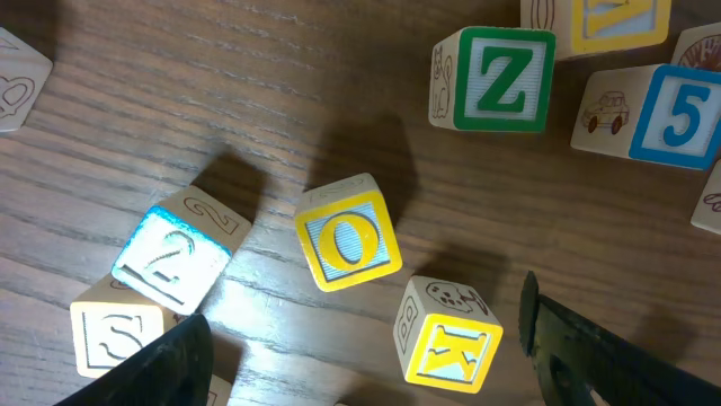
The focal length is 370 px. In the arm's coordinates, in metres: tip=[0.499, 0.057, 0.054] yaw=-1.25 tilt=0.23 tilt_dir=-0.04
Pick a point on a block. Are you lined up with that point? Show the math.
Block: pixel (344, 227)
Going straight down, the gripper lands at: (349, 284)
Gap right in the image ≈ -0.002 m
Gap up in the image ≈ 0.020 m
Image right, in the arm's axes = (cos(yaw), sin(yaw)) = (cos(-1.25), sin(-1.25)) = (0.315, -0.949)
Image up, in the arm's axes = (-sin(yaw), cos(yaw)) = (0.949, 0.315)
Move = gap right × image right + gap up × image up = -0.002 × (0.315, -0.949) + 0.020 × (0.949, 0.315) = (0.018, 0.008) m
Goal = tip + move = (0.499, 0.057) + (0.018, 0.008) = (0.517, 0.065) m
Distance to move = √(0.018² + 0.008²) = 0.01970 m
Lined up (within 0.02 m)? 0.01970 < 0.02, so yes
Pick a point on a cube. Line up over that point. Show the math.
Cube: pixel (491, 69)
Going straight down, the gripper lands at: (349, 284)
Gap right in the image ≈ 0.043 m
Gap up in the image ≈ 0.069 m
Image right, in the arm's axes = (cos(yaw), sin(yaw)) = (cos(-1.25), sin(-1.25)) = (0.315, -0.949)
Image up, in the arm's axes = (-sin(yaw), cos(yaw)) = (0.949, 0.315)
Move = gap right × image right + gap up × image up = 0.043 × (0.315, -0.949) + 0.069 × (0.949, 0.315) = (0.079, -0.019) m
Goal = tip + move = (0.499, 0.057) + (0.079, -0.019) = (0.578, 0.038) m
Distance to move = √(0.079² + (-0.019)²) = 0.081 m
Lined up before moving (within 0.02 m)? 0.081 ≥ 0.02, so no
